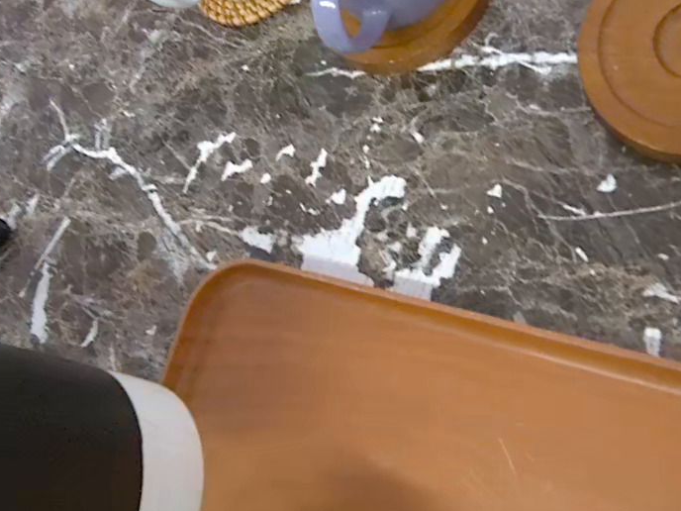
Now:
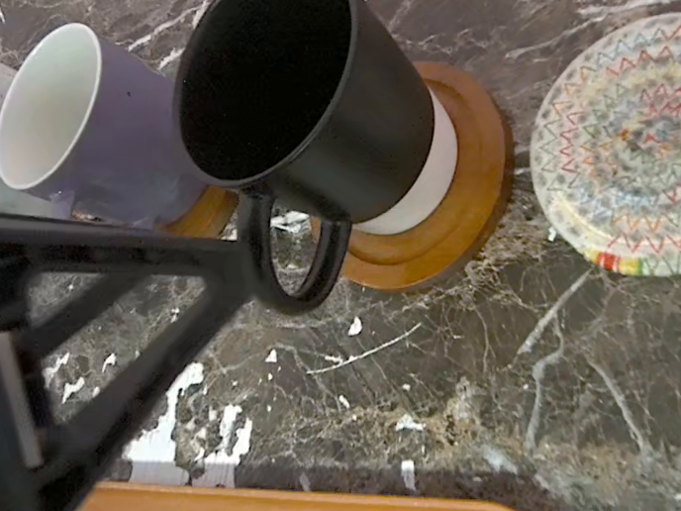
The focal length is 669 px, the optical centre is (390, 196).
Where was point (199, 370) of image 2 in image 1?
[400, 185]
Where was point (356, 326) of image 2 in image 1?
[609, 184]
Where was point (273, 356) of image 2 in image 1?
[497, 190]
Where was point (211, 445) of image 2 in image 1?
[405, 260]
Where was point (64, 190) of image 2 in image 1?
out of view
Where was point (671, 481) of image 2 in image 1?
out of view
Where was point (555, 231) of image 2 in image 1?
out of view
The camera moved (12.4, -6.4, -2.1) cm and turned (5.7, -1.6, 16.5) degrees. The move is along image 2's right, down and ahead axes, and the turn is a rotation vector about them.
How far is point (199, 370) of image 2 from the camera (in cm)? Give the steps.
Match in image 1: (400, 185)
Lens distortion: small, but non-square pixels can throw off triangulation
Depth by eye ≈ 36.9 cm
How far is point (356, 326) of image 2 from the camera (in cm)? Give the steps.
Match in image 1: (609, 184)
Lens distortion: small, but non-square pixels can throw off triangulation
Depth by eye ≈ 32.4 cm
